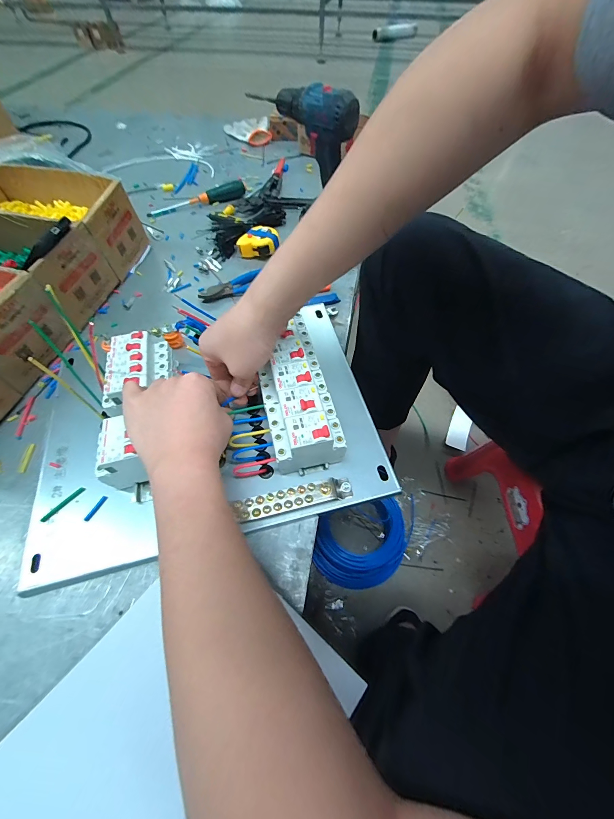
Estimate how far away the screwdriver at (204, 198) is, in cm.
74.1
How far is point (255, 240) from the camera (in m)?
0.612
